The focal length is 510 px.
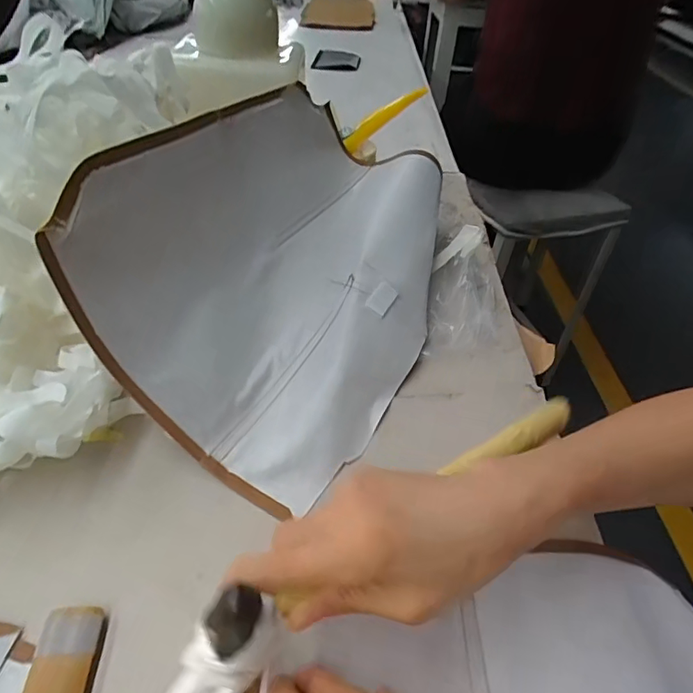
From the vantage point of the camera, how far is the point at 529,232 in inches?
41.52

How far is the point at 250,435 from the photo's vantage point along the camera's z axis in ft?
1.217

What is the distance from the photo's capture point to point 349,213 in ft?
1.771

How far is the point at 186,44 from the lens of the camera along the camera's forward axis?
0.581m

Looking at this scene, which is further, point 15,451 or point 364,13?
point 364,13

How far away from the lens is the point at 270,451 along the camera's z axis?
36.5cm

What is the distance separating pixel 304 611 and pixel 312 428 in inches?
5.74

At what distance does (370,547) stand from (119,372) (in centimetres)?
22.0

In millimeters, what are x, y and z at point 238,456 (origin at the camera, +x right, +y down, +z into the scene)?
(-78, 79, 364)

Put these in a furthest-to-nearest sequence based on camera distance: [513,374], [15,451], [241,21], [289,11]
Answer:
1. [289,11]
2. [241,21]
3. [513,374]
4. [15,451]

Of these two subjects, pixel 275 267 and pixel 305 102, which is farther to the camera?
pixel 305 102

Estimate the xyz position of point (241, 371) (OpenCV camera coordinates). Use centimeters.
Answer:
(-8.4, 2.0, 40.5)

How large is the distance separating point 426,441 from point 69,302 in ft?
0.873

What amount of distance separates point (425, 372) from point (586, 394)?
1.372 metres

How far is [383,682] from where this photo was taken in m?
0.269

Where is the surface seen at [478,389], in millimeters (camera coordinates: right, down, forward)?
(110, 36, 421)

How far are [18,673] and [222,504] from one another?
0.135m

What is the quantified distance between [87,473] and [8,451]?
0.060 m

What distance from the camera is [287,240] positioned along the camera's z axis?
0.495 meters

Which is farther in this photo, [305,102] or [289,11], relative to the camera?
[289,11]

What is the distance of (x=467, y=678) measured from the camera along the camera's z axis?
27.1 cm

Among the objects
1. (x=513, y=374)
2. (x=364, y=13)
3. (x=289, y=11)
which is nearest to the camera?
(x=513, y=374)

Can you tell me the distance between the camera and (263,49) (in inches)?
23.22
